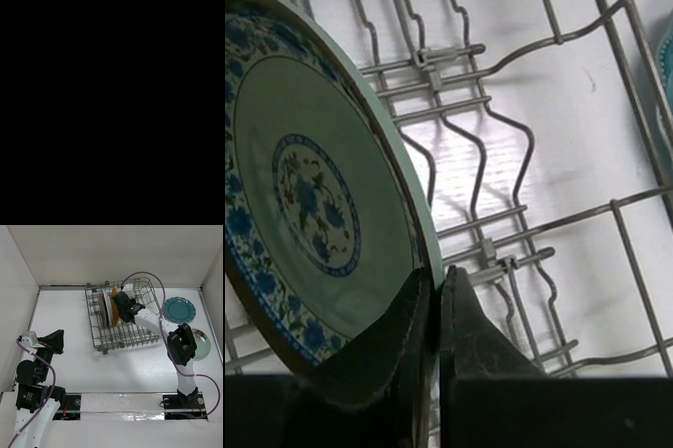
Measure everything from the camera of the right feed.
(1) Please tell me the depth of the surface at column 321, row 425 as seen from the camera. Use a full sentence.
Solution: From the viewpoint of this photo, the surface at column 321, row 425 is 4.0 cm away.
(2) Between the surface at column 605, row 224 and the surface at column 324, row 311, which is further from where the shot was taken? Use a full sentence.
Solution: Of the surface at column 324, row 311 and the surface at column 605, row 224, the camera is farther from the surface at column 605, row 224.
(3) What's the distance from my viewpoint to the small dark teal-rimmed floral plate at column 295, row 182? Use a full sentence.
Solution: The distance between the lens and the small dark teal-rimmed floral plate at column 295, row 182 is 19.1 cm.
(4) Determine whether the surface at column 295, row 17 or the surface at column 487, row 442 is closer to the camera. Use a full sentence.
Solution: Of the two, the surface at column 295, row 17 and the surface at column 487, row 442, the one nearest the camera is the surface at column 487, row 442.
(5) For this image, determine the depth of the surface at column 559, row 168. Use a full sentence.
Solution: The distance between the lens and the surface at column 559, row 168 is 33.7 cm.
